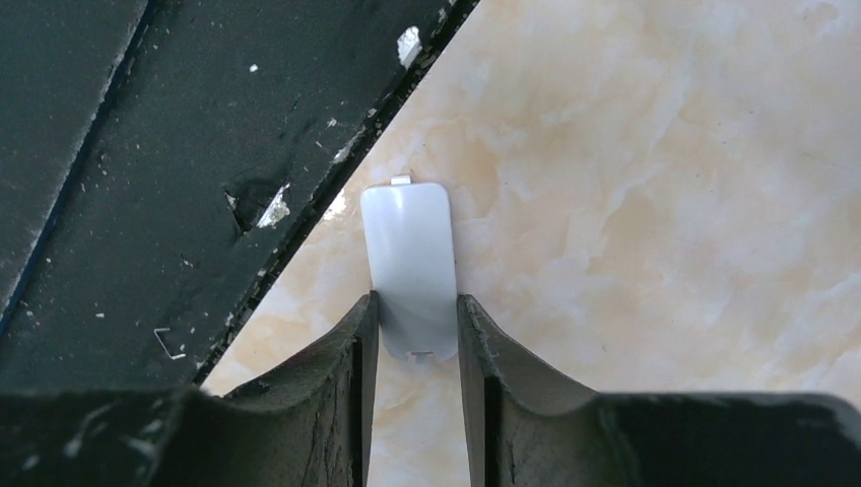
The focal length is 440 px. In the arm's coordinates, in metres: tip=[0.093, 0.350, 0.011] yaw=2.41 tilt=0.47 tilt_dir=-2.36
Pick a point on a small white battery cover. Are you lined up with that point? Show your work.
Small white battery cover: at (407, 244)
Spot straight below the gripper: (419, 306)
Gap right in the image ≈ -0.004 m
Gap up in the image ≈ 0.024 m
Image right, in the arm's axes = (cos(yaw), sin(yaw)) = (cos(2.41), sin(2.41)) = (-0.744, 0.668)
Image up, in the arm's axes = (-sin(yaw), cos(yaw)) = (-0.668, -0.744)
Move = gap right · image right + gap up · image up = -0.004 · (-0.744, 0.668) + 0.024 · (-0.668, -0.744) = (-0.013, -0.021) m
Target = tip + move = (0.093, 0.350) + (-0.013, -0.021) = (0.080, 0.329) m
Distance to move = √((-0.013)² + (-0.021)²) = 0.025 m
Lined up (within 0.02 m)? 0.025 ≥ 0.02, so no
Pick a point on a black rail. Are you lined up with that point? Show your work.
Black rail: at (152, 152)
Spot straight below the gripper: (419, 306)
Gap right in the image ≈ -0.078 m
Gap up in the image ≈ 0.051 m
Image right, in the arm's axes = (cos(yaw), sin(yaw)) = (cos(2.41), sin(2.41)) = (-0.744, 0.668)
Image up, in the arm's axes = (-sin(yaw), cos(yaw)) = (-0.668, -0.744)
Move = gap right · image right + gap up · image up = -0.078 · (-0.744, 0.668) + 0.051 · (-0.668, -0.744) = (0.024, -0.090) m
Target = tip + move = (0.093, 0.350) + (0.024, -0.090) = (0.117, 0.260) m
Distance to move = √(0.024² + (-0.090)²) = 0.093 m
Lined up (within 0.02 m)? 0.093 ≥ 0.02, so no
